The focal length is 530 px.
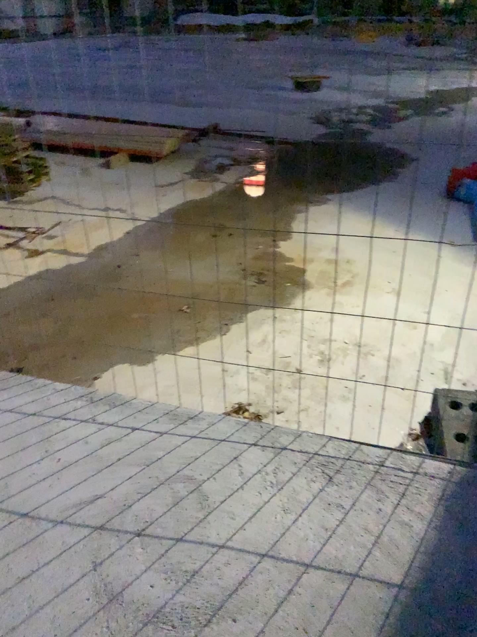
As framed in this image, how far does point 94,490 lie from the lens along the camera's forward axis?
183 centimetres

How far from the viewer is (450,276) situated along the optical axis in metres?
3.63

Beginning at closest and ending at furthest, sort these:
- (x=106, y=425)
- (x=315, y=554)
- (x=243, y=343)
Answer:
(x=315, y=554), (x=106, y=425), (x=243, y=343)

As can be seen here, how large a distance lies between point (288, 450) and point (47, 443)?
36.9 inches

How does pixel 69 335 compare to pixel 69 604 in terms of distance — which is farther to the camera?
pixel 69 335

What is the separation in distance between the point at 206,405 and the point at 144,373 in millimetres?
382

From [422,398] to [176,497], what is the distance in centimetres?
143

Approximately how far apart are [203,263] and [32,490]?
7.98 ft

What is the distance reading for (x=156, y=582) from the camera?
152 cm

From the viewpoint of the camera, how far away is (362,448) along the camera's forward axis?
1943 mm

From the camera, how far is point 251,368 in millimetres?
2842

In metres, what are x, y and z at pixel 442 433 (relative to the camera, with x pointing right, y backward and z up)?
(0.85, -2.20, -0.51)

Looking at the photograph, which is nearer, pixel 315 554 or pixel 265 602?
pixel 265 602

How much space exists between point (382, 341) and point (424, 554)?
1628 mm

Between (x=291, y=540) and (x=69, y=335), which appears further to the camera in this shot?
(x=69, y=335)

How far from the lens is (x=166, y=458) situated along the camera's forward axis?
1951mm

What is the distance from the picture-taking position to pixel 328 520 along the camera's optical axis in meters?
1.67

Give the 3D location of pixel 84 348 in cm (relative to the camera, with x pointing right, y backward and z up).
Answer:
(-88, -305, -21)

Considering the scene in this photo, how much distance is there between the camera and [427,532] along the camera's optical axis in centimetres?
160

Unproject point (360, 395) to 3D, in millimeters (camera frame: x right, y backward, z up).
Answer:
(615, -2643, -420)

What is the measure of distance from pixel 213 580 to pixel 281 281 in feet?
8.02

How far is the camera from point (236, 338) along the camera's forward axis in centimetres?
310

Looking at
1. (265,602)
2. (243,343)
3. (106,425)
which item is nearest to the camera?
(265,602)
